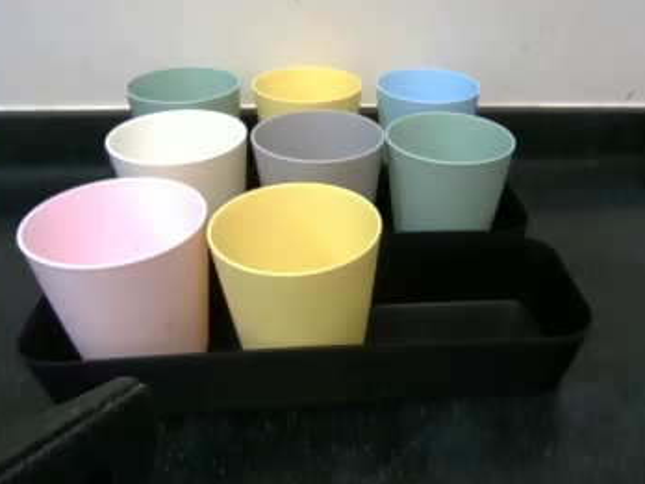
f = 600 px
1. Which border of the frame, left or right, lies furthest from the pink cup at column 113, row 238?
right
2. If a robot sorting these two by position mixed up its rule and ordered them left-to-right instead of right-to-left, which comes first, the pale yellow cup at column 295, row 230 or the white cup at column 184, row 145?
the white cup
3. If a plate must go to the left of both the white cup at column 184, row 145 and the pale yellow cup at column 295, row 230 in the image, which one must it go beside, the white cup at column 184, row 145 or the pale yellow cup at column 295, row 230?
the white cup
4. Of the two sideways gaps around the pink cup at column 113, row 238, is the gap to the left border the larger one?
no
